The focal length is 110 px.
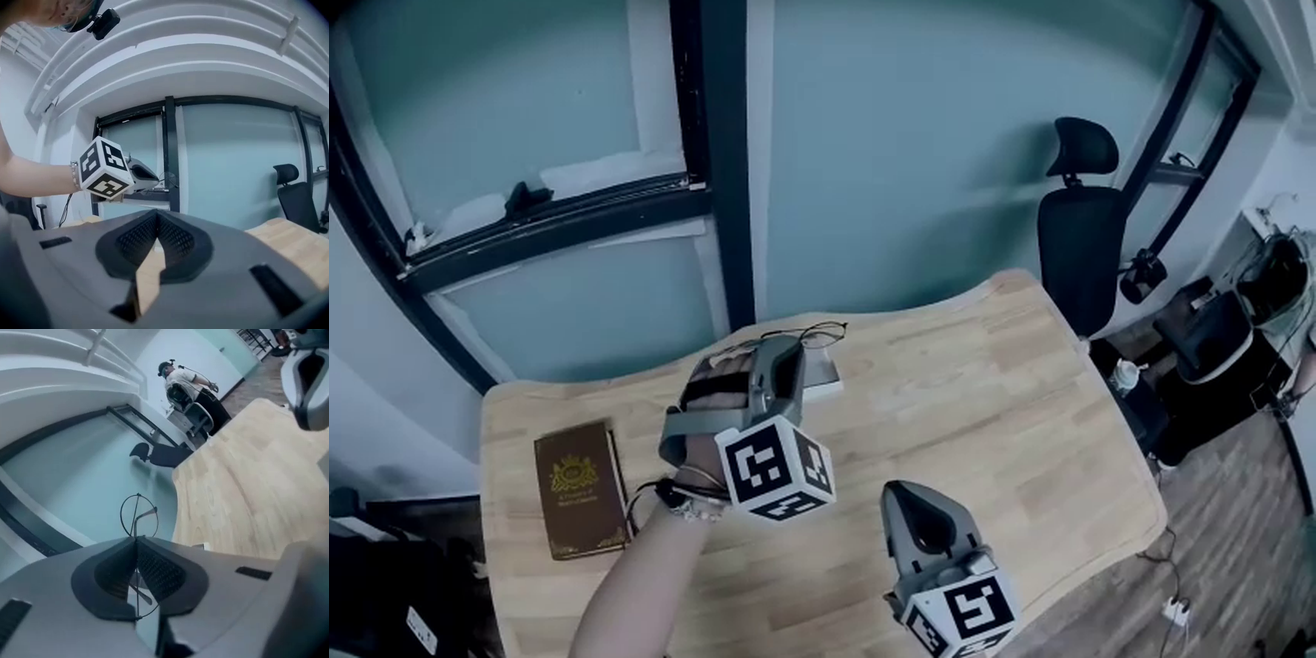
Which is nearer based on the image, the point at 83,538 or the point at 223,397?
the point at 83,538

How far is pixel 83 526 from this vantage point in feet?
1.682

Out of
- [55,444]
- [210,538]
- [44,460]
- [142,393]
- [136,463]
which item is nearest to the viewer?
[210,538]

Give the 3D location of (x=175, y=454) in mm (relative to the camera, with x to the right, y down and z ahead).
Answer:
(123, -383, 1089)

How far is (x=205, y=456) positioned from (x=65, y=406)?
111.8 cm

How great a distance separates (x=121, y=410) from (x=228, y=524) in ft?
6.679

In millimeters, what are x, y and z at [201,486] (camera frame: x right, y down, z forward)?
(179, -33, 550)

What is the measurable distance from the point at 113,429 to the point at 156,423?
3.952 ft

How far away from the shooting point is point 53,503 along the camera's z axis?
1.373ft

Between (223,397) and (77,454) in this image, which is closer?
(77,454)

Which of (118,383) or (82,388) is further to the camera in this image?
(118,383)

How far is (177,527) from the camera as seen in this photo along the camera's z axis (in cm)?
50.9

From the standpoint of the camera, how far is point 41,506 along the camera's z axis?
360 mm

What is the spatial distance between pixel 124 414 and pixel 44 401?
1429 mm

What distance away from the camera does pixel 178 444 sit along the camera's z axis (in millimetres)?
2362

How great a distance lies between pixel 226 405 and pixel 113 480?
3624mm

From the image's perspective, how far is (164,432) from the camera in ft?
7.118

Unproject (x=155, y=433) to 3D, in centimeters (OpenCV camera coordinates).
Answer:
(-12.4, -114.1, 197.5)

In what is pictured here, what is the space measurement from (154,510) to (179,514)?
0.493m

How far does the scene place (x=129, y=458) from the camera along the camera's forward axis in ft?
3.632

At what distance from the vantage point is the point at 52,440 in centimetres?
51.7

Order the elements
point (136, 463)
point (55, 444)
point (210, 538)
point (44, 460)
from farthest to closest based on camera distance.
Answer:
point (136, 463) → point (55, 444) → point (44, 460) → point (210, 538)

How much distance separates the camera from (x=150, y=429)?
6.567ft
